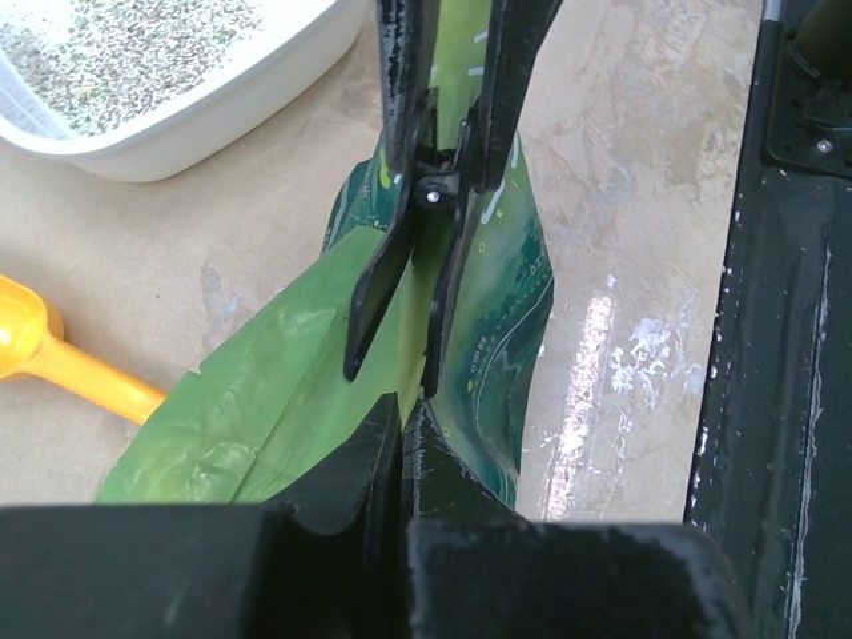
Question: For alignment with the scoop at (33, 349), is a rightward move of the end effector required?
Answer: No

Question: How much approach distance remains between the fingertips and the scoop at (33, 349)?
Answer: 10.5 centimeters

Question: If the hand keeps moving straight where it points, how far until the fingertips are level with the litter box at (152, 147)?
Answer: 20.8 centimeters

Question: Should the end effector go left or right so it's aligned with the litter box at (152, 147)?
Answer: Left

